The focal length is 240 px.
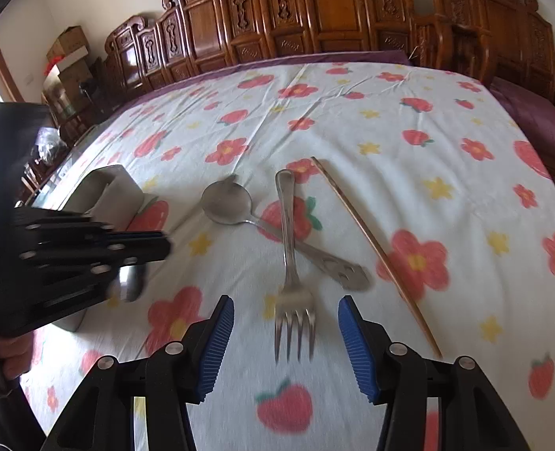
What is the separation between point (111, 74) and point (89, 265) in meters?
2.13

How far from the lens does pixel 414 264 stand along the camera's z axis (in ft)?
0.49

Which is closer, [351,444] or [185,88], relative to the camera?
[351,444]

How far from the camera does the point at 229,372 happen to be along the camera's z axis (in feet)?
0.44

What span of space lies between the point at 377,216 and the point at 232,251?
120 mm

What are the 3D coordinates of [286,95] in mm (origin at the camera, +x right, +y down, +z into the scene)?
(14, -215, 363)

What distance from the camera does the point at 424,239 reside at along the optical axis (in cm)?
15.9

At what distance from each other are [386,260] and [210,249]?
0.14 metres

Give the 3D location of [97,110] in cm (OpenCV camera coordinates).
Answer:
(-139.2, -91.2, 134.8)

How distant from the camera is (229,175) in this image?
0.26 meters

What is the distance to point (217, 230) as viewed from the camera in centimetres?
21.3

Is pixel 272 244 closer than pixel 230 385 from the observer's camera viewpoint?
No

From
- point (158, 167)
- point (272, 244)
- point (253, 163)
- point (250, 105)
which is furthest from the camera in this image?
point (250, 105)

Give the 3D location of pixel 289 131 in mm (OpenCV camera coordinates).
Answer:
(14, -117, 286)

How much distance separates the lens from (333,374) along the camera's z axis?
121 mm

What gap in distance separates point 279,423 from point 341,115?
1.072 feet

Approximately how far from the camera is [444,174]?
0.19 m

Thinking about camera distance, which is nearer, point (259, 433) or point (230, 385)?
point (259, 433)

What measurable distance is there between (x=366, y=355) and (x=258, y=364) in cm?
8.7

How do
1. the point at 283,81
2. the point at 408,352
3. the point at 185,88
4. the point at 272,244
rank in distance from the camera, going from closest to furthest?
the point at 408,352, the point at 272,244, the point at 283,81, the point at 185,88

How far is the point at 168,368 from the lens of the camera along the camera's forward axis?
5.9cm

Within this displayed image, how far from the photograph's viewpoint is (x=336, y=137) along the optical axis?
0.845 ft

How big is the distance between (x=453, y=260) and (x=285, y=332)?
131mm
